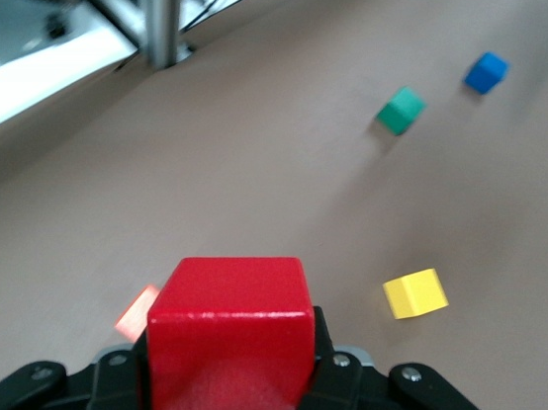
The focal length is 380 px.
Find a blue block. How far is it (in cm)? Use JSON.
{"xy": [490, 70], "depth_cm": 68.4}
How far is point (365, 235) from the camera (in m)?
0.54
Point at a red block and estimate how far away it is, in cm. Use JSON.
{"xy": [232, 322], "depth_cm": 11.2}
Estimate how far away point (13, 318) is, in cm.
39.9
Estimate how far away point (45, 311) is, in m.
0.41
